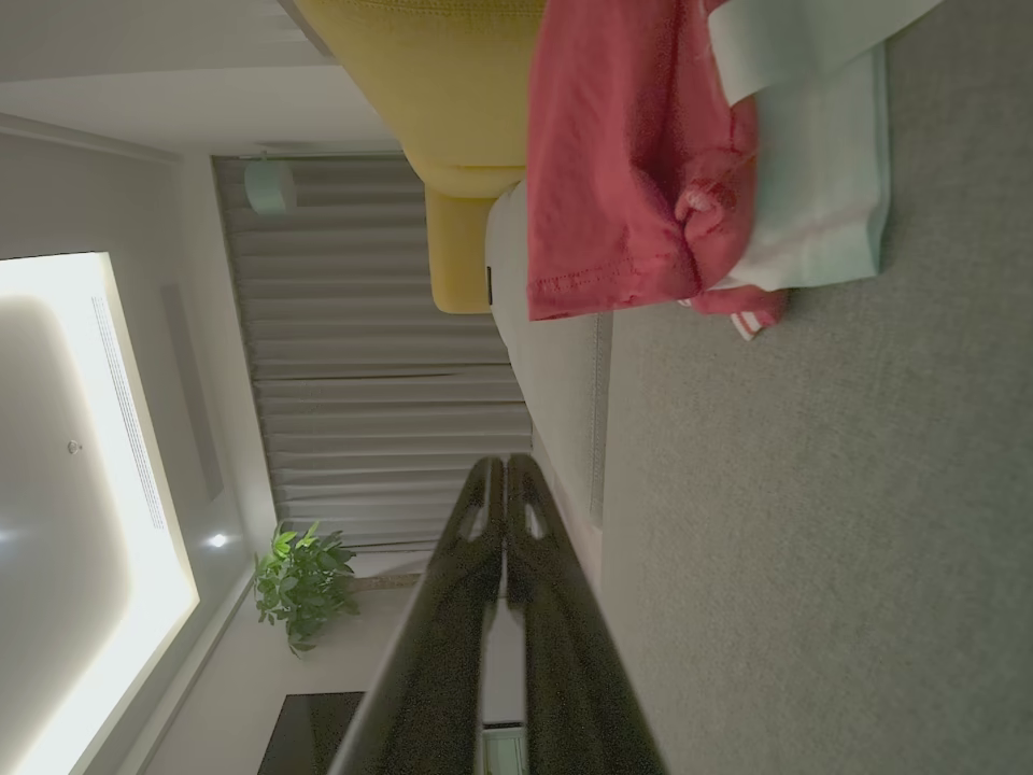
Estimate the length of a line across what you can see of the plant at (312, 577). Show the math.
Physical size ≈ 74.0 cm
Edge pixels: (259, 619), (347, 550)
Size in pixels = √((347 - 259)² + (619 - 550)²) = 112 px
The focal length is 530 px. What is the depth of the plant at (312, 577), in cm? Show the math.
Distance from the camera = focal length × physical size / size in pixels = 530 × 74.0 / 112 = 350.2 cm
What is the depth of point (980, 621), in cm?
11.9
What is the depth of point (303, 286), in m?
3.759
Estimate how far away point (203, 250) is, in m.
3.605
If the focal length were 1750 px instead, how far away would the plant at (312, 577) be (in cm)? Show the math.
Distance from the camera = focal length × physical size / size in pixels = 1750 × 74.0 / 112 = 1156.2 cm
